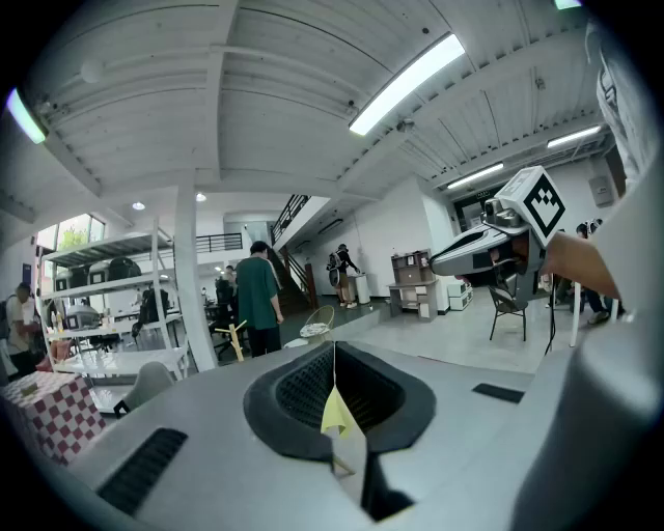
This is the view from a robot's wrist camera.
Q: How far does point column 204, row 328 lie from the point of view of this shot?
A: From the lens, point column 204, row 328 is about 147 cm away.
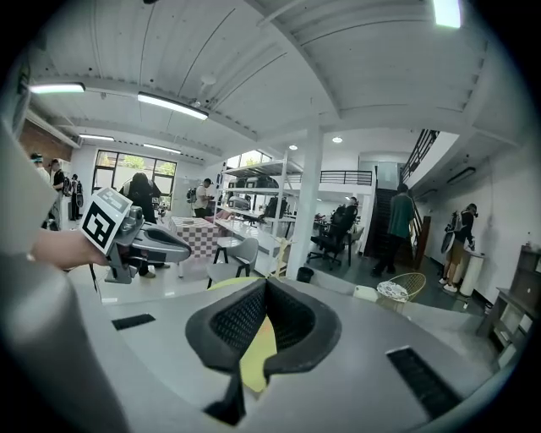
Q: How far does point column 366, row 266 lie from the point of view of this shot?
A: From the lens, point column 366, row 266 is about 208 cm away.
